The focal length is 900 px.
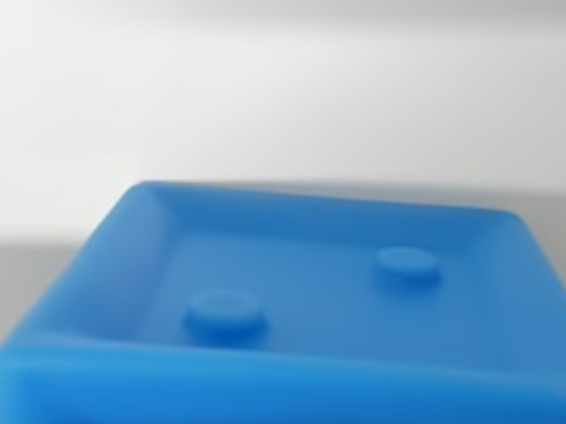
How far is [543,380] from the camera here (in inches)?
2.99

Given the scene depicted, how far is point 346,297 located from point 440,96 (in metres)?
0.035

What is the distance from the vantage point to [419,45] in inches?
4.51

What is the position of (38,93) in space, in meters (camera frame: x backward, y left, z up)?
(-0.119, 0.032, 0.015)

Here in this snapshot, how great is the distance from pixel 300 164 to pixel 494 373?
1.98 inches

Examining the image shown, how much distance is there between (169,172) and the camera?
12.1 centimetres

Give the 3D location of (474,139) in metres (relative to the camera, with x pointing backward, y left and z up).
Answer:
(-0.118, -0.025, 0.010)

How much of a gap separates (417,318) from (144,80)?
0.165 feet

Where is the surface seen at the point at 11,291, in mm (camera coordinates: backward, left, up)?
(-127, 37, -11)

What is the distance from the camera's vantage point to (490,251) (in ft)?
0.355

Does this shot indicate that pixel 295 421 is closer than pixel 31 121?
Yes

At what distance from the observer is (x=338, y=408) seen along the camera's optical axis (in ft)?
0.244

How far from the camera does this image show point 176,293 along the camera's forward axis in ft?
0.303

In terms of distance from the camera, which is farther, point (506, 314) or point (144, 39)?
point (144, 39)

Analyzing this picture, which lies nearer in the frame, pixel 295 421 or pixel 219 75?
pixel 295 421

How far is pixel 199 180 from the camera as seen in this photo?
0.397 feet

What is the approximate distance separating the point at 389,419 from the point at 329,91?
2.11 inches

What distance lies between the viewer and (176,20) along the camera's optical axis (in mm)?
115

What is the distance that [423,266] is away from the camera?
10.1cm
